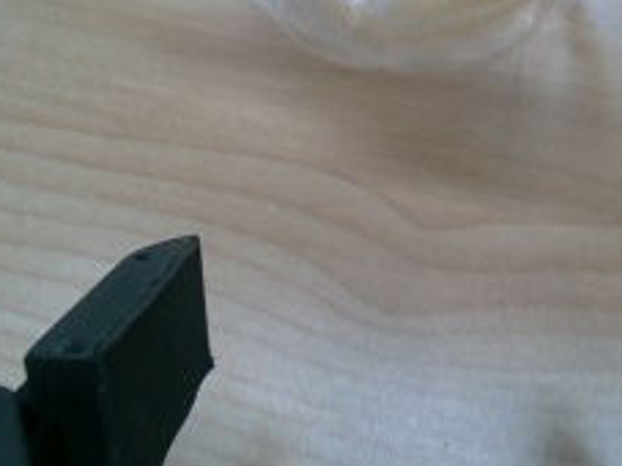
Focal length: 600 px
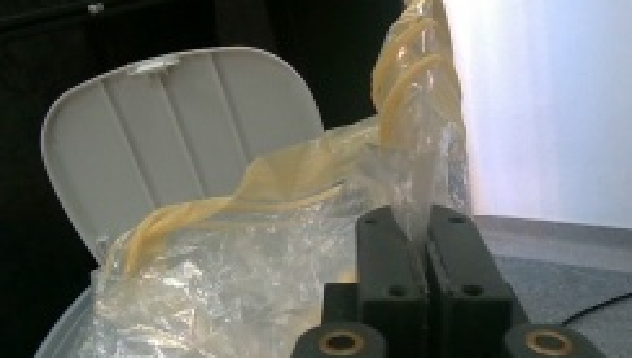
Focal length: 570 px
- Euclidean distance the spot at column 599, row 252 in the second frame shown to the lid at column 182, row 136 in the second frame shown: 168.4 cm
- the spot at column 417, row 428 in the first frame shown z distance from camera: 11.9 cm
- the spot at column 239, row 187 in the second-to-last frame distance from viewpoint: 16.0 cm
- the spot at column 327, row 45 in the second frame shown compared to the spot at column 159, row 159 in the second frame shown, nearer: the spot at column 159, row 159 in the second frame shown
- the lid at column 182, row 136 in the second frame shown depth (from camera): 34.4 cm
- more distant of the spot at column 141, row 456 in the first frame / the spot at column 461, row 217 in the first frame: the spot at column 461, row 217 in the first frame
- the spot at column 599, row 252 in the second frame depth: 169.4 cm
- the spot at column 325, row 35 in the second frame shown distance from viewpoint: 149.7 cm
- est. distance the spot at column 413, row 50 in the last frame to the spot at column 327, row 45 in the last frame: 141.4 cm
